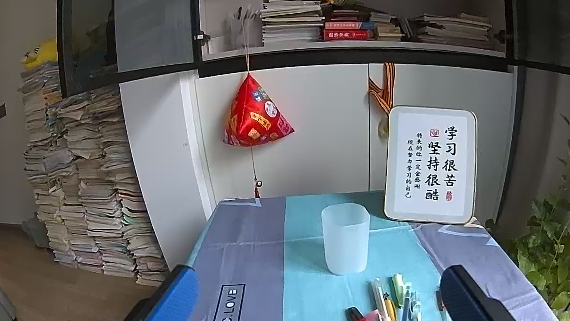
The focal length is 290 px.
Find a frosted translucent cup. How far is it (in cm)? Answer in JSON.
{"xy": [344, 235], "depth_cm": 41.4}
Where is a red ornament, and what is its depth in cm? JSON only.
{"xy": [254, 120], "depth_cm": 69.9}
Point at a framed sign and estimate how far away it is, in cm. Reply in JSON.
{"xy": [430, 184], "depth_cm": 56.5}
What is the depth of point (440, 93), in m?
0.81
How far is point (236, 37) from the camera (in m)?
0.77
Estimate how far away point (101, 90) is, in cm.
77.0
